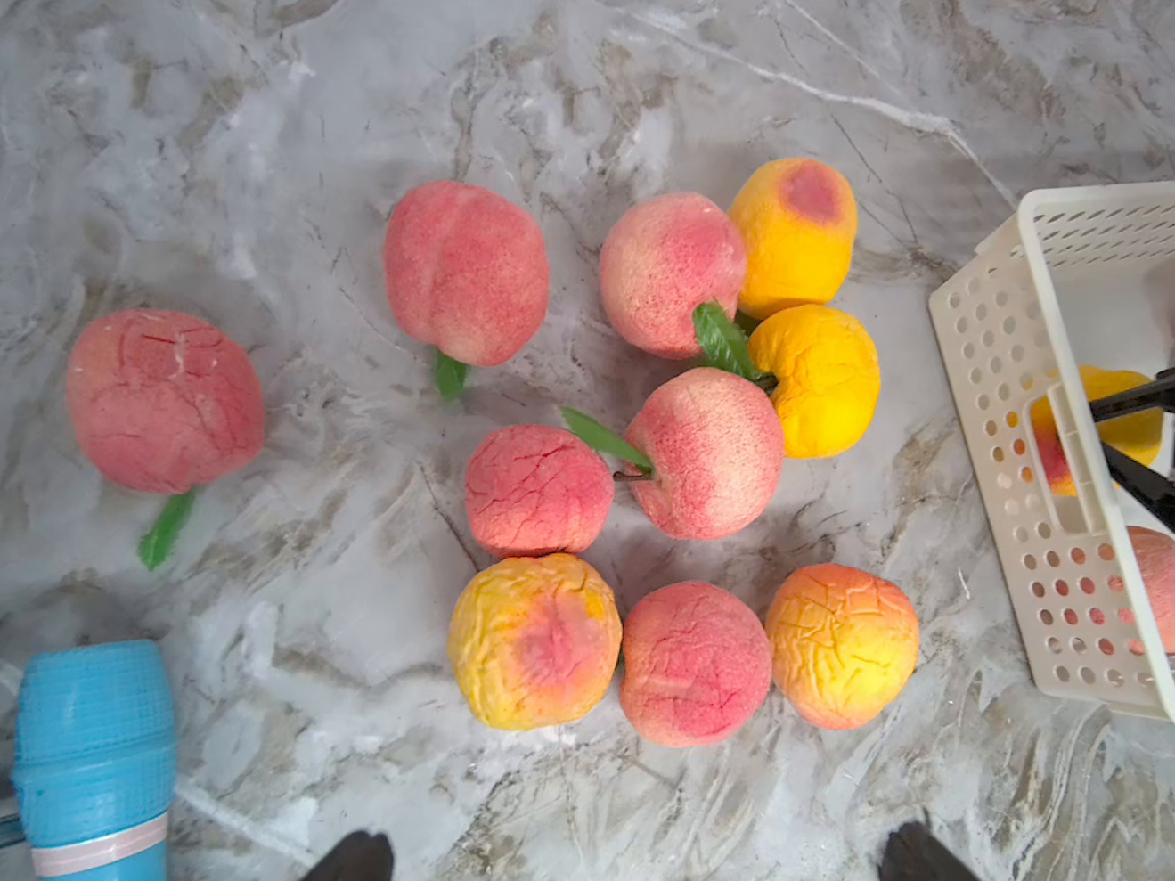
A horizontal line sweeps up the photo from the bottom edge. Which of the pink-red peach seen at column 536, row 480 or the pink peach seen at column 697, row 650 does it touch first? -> The pink peach.
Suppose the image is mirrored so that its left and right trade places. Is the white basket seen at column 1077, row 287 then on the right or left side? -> Left.
